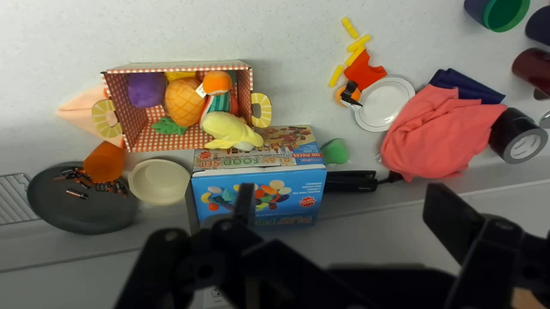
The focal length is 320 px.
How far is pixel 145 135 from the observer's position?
0.680 metres

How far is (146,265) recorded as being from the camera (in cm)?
9.5

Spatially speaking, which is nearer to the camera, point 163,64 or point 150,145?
point 163,64

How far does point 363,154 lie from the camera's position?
0.869 metres

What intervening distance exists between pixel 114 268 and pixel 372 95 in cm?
77.3

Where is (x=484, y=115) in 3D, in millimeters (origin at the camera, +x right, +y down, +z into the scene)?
(516, -99, 782)

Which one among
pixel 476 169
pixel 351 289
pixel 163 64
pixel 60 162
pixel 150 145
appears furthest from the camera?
pixel 476 169

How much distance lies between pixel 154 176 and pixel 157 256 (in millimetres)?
767

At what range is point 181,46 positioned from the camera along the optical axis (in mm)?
637

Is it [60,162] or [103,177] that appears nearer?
[103,177]

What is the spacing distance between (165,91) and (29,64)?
0.265m

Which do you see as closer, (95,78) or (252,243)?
(252,243)

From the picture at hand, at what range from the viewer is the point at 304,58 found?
68.5cm

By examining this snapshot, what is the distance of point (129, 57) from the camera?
637mm

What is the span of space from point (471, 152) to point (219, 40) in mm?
724

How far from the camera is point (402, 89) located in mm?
755

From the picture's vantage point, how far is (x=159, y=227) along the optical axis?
0.880 m

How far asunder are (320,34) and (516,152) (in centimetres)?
62.9

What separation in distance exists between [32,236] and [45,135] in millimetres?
352

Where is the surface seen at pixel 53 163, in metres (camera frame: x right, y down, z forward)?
(-0.531, 0.021, 0.755)

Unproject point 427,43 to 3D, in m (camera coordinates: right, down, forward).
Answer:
(0.335, -0.248, 0.701)

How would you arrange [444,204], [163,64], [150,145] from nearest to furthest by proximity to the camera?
1. [444,204]
2. [163,64]
3. [150,145]

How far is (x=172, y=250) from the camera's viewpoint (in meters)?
0.101
